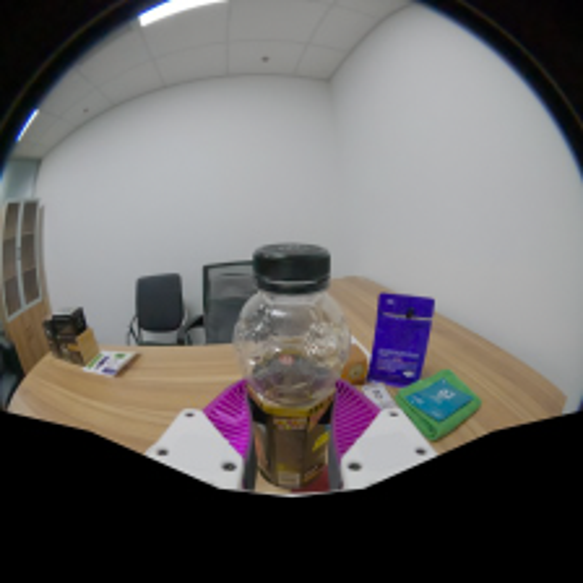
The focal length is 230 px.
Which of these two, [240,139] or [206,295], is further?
[240,139]

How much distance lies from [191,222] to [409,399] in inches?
67.51

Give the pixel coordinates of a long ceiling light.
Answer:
[178,11]

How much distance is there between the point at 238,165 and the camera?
4.975 feet

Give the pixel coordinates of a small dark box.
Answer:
(66, 334)

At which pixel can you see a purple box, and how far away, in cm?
[404, 337], 42.5 cm

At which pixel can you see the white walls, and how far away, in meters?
(183, 183), 1.464 meters

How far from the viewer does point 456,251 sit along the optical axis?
718mm

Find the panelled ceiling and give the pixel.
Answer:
(235, 32)

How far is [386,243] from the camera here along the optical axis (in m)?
1.22

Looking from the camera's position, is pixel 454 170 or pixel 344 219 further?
pixel 344 219

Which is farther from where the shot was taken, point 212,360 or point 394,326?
point 212,360

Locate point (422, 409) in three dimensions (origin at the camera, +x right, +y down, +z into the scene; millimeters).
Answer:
(226, 208, 306)

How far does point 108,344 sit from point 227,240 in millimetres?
1205

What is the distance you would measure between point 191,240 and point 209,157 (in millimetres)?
676

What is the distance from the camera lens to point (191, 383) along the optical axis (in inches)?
17.92

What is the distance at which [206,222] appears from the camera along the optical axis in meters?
1.57

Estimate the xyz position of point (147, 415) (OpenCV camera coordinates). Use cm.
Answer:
(-29.2, 25.0, 32.9)

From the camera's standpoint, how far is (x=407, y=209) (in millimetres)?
989

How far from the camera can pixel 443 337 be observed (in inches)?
24.35

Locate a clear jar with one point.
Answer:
[292,339]

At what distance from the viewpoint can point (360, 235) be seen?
1.51 metres

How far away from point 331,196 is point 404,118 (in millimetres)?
963
